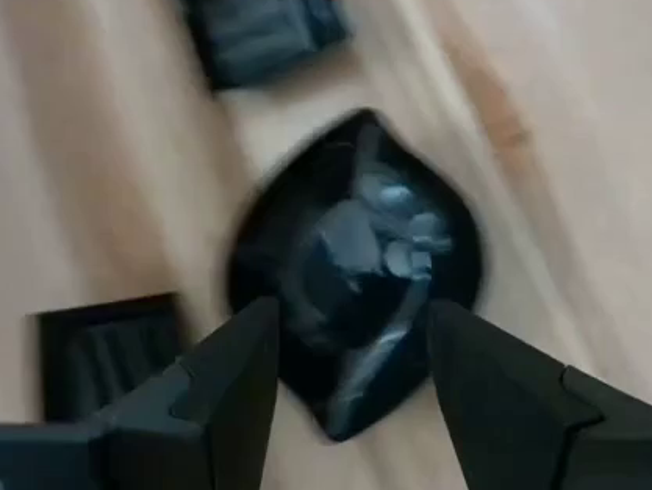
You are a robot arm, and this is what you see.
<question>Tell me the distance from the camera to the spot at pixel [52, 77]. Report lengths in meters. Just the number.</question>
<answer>0.229</answer>
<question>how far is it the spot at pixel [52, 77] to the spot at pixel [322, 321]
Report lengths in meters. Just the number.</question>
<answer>0.173</answer>
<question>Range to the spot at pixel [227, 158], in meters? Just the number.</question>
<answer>0.214</answer>
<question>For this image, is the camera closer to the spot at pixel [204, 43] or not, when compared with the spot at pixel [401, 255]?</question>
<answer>No.</answer>
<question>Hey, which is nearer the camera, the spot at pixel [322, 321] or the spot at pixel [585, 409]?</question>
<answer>spot at pixel [585, 409]</answer>
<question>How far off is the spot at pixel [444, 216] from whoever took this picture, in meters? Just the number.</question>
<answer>0.178</answer>
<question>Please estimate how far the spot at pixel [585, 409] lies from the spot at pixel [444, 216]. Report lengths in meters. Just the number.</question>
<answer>0.119</answer>
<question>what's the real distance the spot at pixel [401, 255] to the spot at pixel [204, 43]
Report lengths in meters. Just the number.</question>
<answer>0.126</answer>
